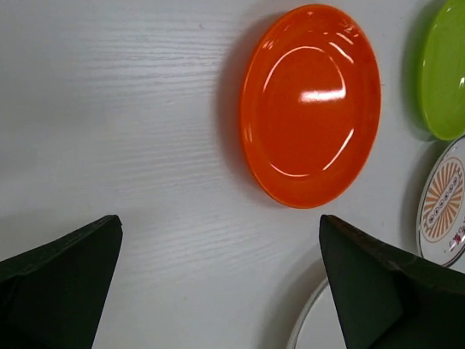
<question>Which direction, right or left, would you tug the lime green plate at (456, 57) to get it nearer the middle of the image?</question>
<answer>left</answer>
<question>Is the orange plate at (310, 97) less or more of a hazard to an arm working on the left side of the view than to one on the right?</question>
<answer>less</answer>
